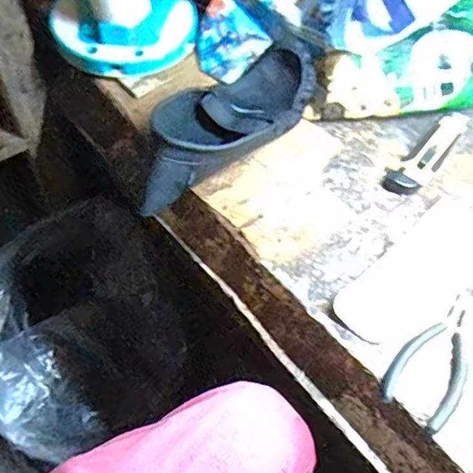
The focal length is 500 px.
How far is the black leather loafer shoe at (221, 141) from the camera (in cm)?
54.7
